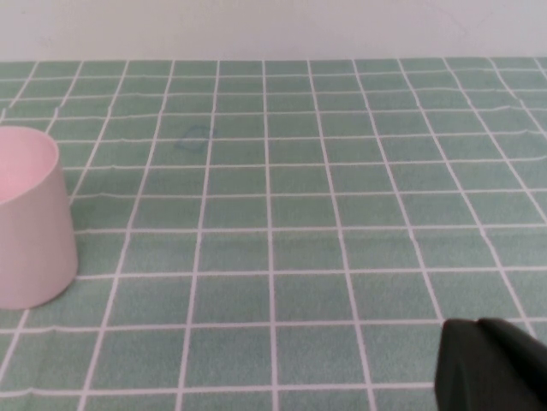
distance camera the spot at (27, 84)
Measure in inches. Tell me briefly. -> The camera is 22.0in from the spot at (27, 84).
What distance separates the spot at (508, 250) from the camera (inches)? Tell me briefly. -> 14.4in, roughly.
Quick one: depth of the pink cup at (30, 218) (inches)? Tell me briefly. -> Looks like 10.8in.
